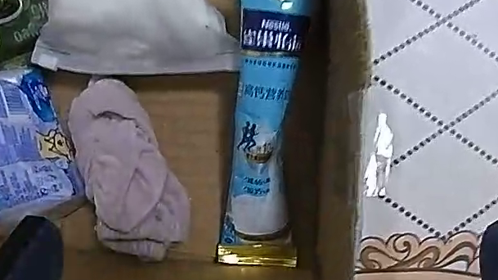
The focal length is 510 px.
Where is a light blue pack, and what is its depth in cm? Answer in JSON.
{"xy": [11, 143], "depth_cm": 25.7}
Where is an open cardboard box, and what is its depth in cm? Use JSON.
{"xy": [347, 45], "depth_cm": 21.4}
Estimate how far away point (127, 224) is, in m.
0.24
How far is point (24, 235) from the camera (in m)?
0.10
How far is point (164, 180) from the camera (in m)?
0.26
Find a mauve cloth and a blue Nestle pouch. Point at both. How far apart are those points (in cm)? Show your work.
Mauve cloth: at (130, 168), depth ≈ 25.0 cm
Blue Nestle pouch: at (269, 94), depth ≈ 24.8 cm
Offset in the image plane ≈ 8.1 cm
Depth offset = 25.0 − 24.8 = 0.2 cm
Distance = √(offset in the image plane² + depth offset²) = √(8.1² + 0.2²) = 8.1 cm
